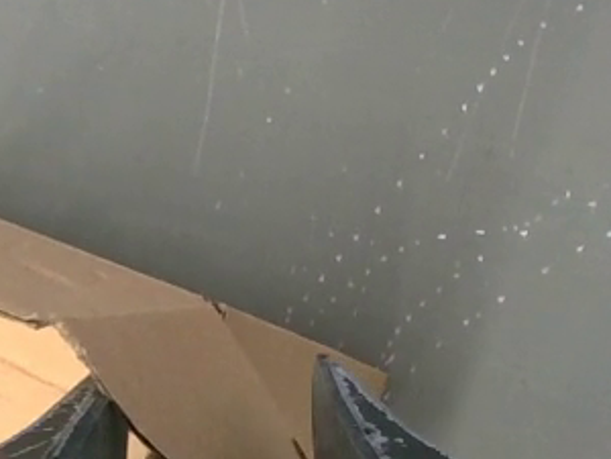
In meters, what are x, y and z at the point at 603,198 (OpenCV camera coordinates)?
(0.120, -0.012, 0.333)

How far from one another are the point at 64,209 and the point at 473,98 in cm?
21.0

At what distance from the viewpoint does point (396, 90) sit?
14.61 inches

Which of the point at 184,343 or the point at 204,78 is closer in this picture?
the point at 184,343

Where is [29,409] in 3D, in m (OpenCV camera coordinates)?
(-0.065, 0.042, 0.182)

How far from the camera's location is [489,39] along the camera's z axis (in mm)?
364

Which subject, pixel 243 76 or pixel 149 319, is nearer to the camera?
pixel 149 319

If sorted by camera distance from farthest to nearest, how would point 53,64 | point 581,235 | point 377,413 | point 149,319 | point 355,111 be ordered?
point 53,64 → point 355,111 → point 581,235 → point 149,319 → point 377,413

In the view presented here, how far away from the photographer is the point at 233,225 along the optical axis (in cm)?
37.8

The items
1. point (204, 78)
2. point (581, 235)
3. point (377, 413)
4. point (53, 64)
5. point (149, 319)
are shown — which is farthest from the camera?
point (53, 64)

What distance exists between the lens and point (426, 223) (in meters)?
0.351

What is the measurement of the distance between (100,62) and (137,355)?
0.314m

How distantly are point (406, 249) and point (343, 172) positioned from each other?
4.7 cm

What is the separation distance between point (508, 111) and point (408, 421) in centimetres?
13.9

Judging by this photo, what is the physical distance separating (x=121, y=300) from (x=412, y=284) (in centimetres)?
20.7

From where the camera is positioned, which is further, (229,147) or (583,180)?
(229,147)

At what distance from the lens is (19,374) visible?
0.609ft

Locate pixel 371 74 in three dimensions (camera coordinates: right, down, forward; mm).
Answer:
(30, -71, 377)

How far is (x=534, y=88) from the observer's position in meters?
0.353

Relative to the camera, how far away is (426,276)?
1.135 ft

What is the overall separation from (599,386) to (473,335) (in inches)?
2.02

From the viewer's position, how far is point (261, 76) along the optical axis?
1.292 ft

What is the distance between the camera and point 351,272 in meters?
0.356
